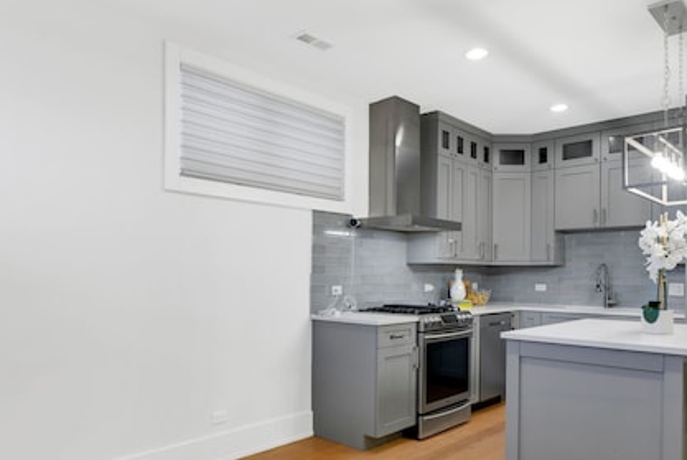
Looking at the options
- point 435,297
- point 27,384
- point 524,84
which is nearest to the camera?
point 27,384

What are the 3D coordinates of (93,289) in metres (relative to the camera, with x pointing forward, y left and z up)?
(2.78, 1.38, -0.33)

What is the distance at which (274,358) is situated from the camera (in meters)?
3.74

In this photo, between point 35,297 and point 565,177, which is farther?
point 565,177

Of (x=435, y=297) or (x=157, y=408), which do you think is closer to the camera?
(x=157, y=408)

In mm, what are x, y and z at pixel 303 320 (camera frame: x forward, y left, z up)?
(3980, 313, -704)

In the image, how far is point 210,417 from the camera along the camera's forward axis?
10.8 ft

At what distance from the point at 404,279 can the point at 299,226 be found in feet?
4.72

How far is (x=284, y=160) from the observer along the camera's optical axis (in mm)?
3931

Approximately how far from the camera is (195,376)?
10.6 feet

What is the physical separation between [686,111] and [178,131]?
4.09m

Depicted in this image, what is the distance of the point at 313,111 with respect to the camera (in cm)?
419

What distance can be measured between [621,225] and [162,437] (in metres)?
4.48

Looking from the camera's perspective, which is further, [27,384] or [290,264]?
[290,264]

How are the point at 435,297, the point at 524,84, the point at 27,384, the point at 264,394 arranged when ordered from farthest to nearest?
1. the point at 435,297
2. the point at 524,84
3. the point at 264,394
4. the point at 27,384

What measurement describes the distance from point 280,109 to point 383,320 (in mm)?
1720

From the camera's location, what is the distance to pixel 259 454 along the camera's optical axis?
3.50 meters

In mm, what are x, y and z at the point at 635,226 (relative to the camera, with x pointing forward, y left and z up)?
(5170, -2747, 14)

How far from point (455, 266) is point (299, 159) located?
2.46m

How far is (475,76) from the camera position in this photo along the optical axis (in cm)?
412

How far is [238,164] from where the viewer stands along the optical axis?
361 centimetres

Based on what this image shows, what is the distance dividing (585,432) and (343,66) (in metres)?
2.80

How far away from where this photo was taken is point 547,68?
4.00 metres
